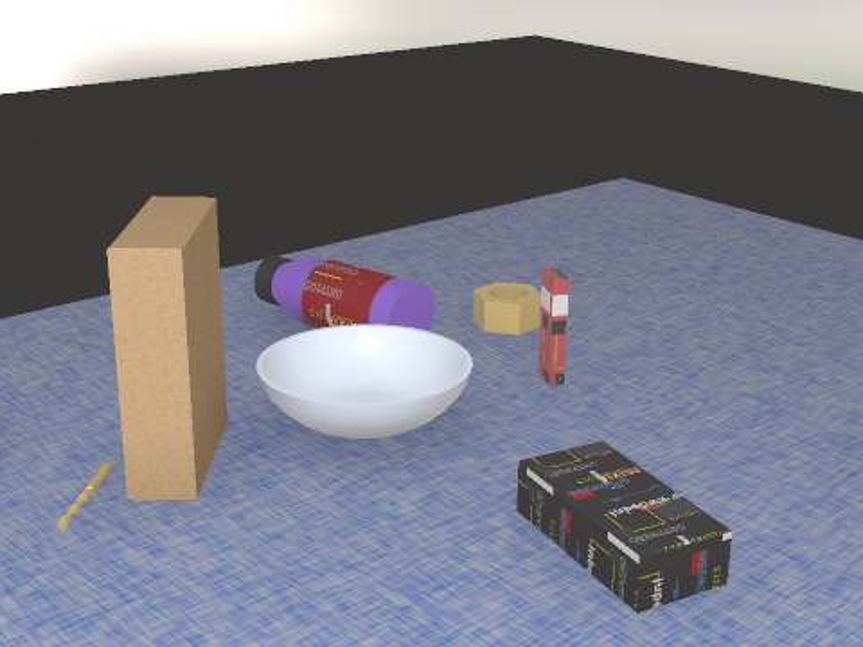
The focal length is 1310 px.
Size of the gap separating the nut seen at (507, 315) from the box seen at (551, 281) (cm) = 6.1
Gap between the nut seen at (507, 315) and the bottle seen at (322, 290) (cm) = 3.6
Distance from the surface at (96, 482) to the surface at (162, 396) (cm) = 6.1
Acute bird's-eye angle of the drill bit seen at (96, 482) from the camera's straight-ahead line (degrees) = 7
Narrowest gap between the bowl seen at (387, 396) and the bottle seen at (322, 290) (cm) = 2.3
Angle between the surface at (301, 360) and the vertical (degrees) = 32
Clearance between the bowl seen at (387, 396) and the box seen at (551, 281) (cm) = 5.3
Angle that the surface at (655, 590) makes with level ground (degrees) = 90
